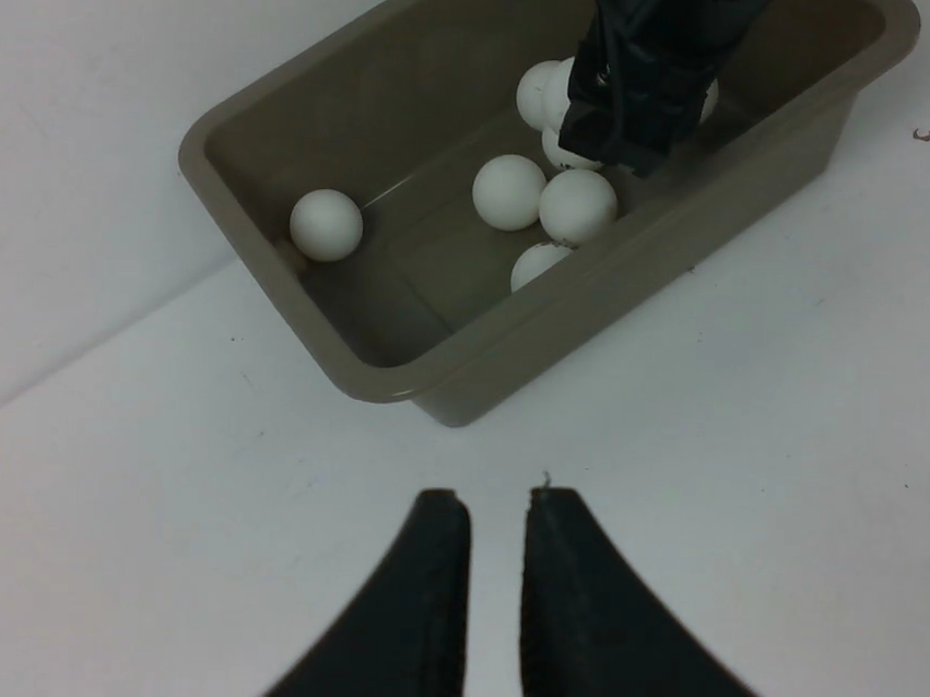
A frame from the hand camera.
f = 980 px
| gripper opening for the white table tennis ball at (326, 220) | 0.039 m |
| camera range to the white table tennis ball at (326, 220) | 0.525 m |
